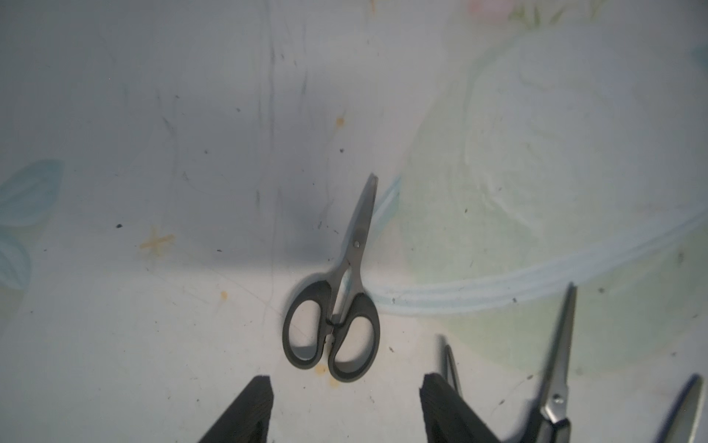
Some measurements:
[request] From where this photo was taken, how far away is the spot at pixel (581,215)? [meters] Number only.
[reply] 0.145
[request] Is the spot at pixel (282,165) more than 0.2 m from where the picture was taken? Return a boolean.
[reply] false
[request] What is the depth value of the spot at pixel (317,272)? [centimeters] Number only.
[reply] 15.5
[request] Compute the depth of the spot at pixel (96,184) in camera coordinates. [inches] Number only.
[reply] 6.3
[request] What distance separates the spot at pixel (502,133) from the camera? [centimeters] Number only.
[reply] 14.6
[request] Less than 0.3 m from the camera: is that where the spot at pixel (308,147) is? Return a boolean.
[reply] true
